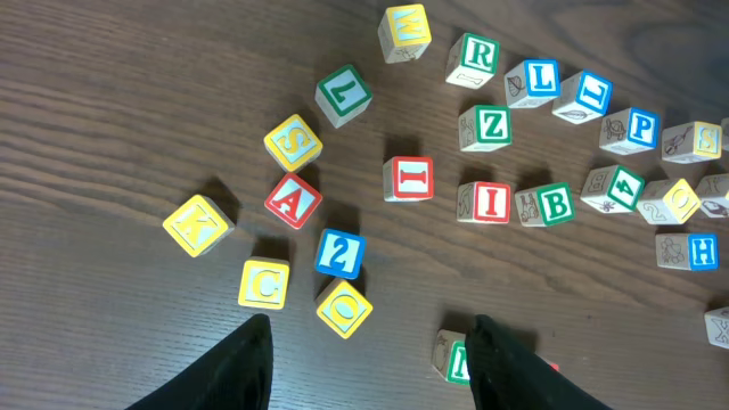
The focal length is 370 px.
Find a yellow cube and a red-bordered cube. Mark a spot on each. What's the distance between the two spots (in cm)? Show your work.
Yellow cube: at (294, 146), depth ≈ 25.3 cm
Red-bordered cube: at (294, 198), depth ≈ 25.1 cm
Gap across the image ≈ 3.6 cm
Depth gap = 25.3 - 25.1 = 0.2 cm
Straight-line distance = sqrt(gap across the image^2 + depth gap^2) = sqrt(3.6^2 + 0.2^2) = 3.6 cm
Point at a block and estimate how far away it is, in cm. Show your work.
Location: (198, 226)
Edge pixels: (178, 243), (218, 208)
Size in pixels = sqrt((218 - 178)^2 + (243 - 208)^2) = 53 px
Real size ≈ 3.3 cm
Distance = focal length * real size / size in pixels = 370 * 3.3 / 53 = 23.0 cm
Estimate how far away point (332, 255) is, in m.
0.25
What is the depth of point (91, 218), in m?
0.25
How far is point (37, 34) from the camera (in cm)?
25.3
